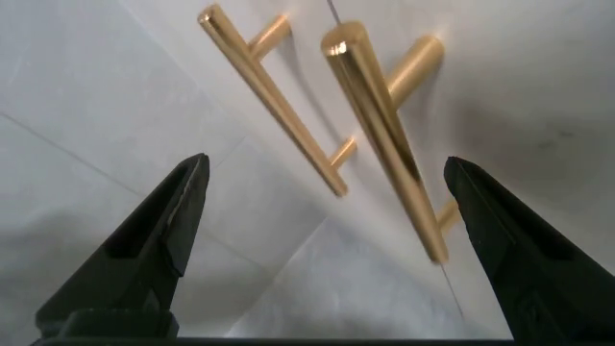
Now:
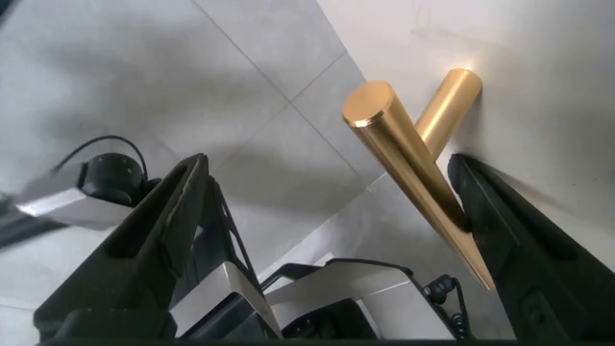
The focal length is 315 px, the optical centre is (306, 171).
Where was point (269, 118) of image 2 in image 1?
hidden
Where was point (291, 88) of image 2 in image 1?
hidden
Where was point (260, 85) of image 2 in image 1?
[134, 204]
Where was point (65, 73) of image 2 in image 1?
out of view
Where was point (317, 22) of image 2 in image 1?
[188, 138]
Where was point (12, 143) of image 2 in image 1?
out of view
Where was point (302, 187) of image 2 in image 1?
[203, 295]
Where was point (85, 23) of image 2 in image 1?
out of view
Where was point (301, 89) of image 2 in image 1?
hidden
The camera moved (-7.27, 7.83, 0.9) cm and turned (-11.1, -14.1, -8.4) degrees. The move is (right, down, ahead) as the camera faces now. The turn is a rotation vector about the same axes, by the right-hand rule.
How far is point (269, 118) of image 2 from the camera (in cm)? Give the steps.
In image 1: hidden, so can't triangulate
Depth by eye ~ 66.3 cm
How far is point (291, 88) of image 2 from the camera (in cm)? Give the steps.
In image 1: hidden, so can't triangulate
Depth by eye ~ 63.0 cm
